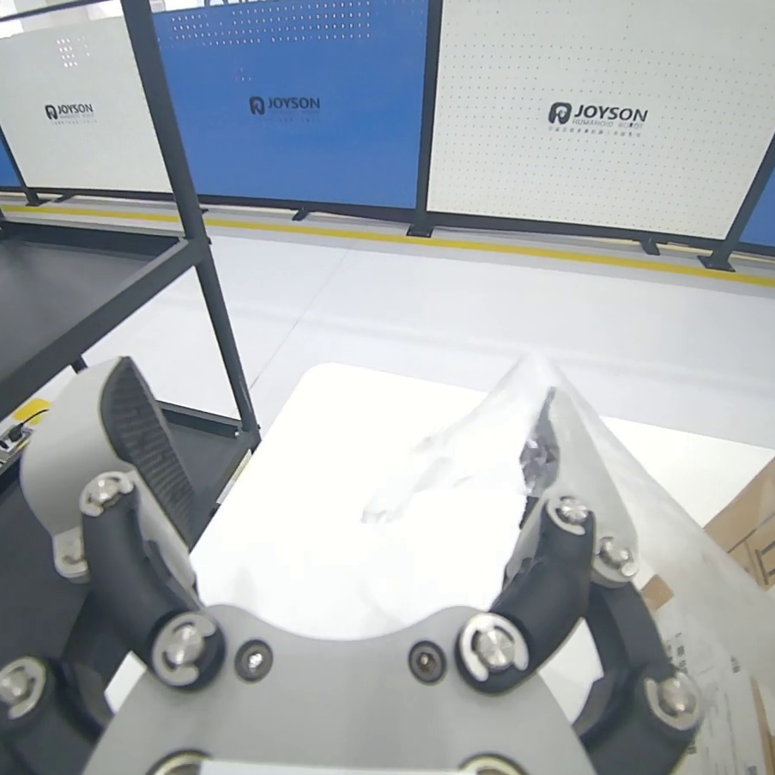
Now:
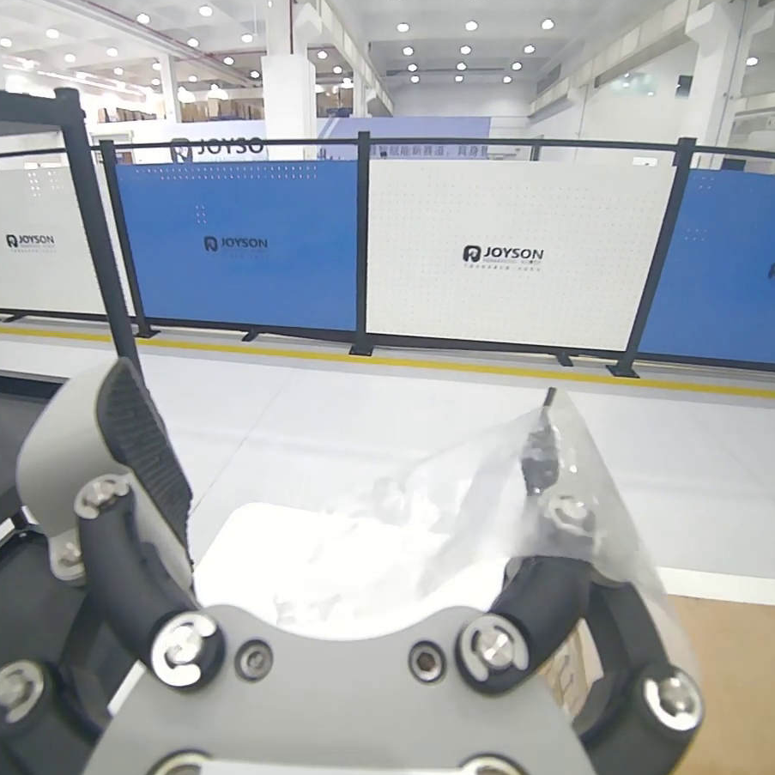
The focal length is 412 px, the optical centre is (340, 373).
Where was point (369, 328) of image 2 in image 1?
[430, 205]
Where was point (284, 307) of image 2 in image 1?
[338, 182]
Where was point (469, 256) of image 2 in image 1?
[556, 116]
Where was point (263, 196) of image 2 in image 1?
[315, 44]
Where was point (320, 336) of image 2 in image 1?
[376, 214]
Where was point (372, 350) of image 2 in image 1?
[431, 231]
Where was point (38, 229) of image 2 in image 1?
[75, 98]
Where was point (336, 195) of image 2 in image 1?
[399, 45]
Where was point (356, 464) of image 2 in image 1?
[414, 349]
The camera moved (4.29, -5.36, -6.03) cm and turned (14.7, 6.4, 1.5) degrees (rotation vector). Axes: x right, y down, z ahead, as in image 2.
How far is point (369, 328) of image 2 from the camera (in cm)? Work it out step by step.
Same point in image 1: (430, 205)
Lens distortion: small
With the camera's turn undone = (430, 205) rotated by (-14.7, -6.4, -1.5) degrees = (375, 319)
Shift in y = 319 − 328 = -9 px, too small to triangulate
Depth by eye ≈ 252.8 cm
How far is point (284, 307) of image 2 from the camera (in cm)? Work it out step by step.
Same point in image 1: (338, 182)
Lens distortion: small
With the camera's turn undone = (338, 182) rotated by (-14.7, -6.4, -1.5) degrees = (290, 299)
Shift in y = 299 − 307 = -8 px, too small to triangulate
Depth by eye ≈ 253.8 cm
